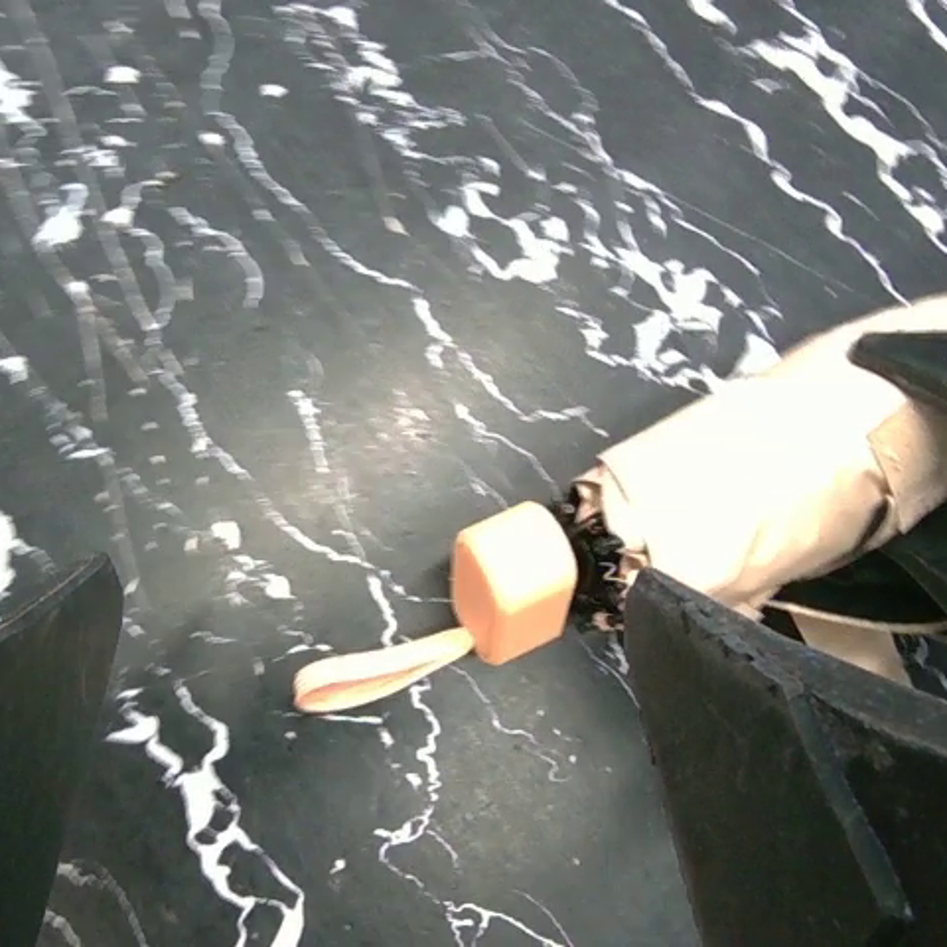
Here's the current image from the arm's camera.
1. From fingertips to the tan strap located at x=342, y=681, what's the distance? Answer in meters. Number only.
0.10
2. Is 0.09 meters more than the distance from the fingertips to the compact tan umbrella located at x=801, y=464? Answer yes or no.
No
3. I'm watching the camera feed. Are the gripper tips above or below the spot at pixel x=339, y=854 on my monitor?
Above
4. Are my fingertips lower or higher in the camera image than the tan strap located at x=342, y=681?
Higher
